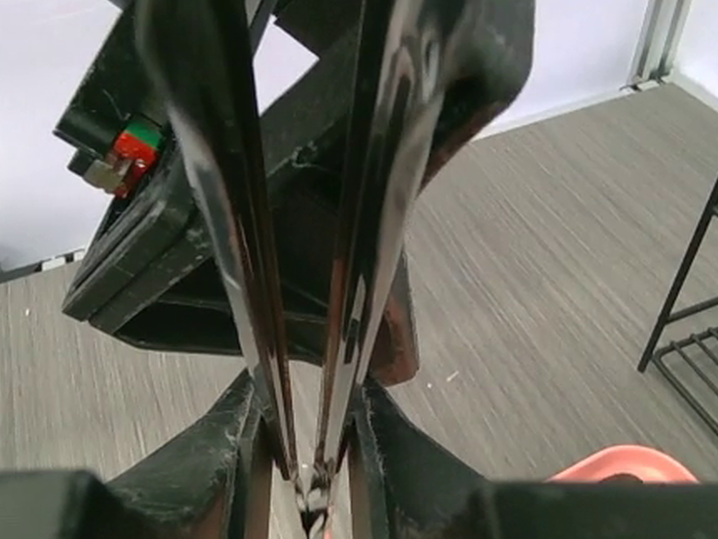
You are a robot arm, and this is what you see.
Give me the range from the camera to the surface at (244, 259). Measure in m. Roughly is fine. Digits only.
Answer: 0.08
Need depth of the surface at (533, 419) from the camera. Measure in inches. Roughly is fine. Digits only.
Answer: 17
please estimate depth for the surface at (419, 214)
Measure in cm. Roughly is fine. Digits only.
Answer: 57
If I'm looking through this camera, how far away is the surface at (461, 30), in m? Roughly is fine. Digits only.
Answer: 0.06
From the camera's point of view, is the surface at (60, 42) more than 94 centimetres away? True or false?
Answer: False
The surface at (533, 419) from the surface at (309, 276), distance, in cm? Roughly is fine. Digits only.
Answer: 33
